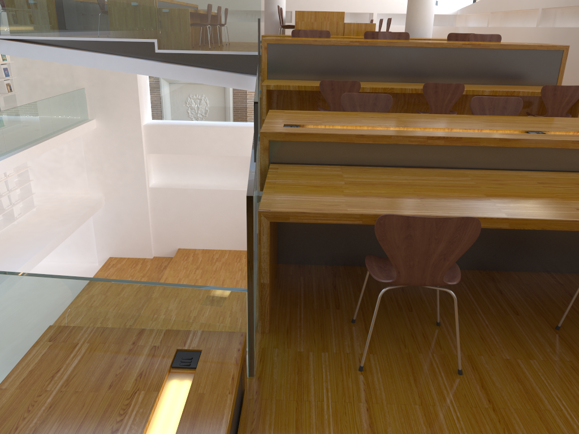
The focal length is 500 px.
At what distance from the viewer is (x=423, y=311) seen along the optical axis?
99.1 inches

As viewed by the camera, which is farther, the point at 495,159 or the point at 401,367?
the point at 495,159

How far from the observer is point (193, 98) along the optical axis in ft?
41.5

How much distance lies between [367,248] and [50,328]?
1.73 metres

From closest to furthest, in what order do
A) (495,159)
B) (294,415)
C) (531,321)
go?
1. (294,415)
2. (531,321)
3. (495,159)

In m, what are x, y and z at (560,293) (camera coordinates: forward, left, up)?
(2.72, -1.47, -0.41)

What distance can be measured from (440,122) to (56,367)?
249cm

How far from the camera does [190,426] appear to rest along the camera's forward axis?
146 centimetres

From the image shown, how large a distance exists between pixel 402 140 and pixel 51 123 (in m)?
9.85

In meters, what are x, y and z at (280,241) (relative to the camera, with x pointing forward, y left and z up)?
(2.93, 0.05, -0.14)

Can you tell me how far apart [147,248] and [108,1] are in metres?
7.59

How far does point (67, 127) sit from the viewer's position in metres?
11.4

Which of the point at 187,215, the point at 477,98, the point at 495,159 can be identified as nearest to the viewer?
the point at 495,159

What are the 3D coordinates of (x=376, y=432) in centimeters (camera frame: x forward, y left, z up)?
(176, -30, -76)

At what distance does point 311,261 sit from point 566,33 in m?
5.82

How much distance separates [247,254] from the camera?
5.97ft

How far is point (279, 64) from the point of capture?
534 centimetres

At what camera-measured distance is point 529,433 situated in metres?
1.77

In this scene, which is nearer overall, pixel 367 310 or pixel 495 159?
pixel 367 310

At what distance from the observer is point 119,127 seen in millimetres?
12624

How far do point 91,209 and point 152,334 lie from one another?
11505 mm

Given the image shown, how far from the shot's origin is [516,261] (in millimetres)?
2933

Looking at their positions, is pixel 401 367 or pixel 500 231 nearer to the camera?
pixel 401 367
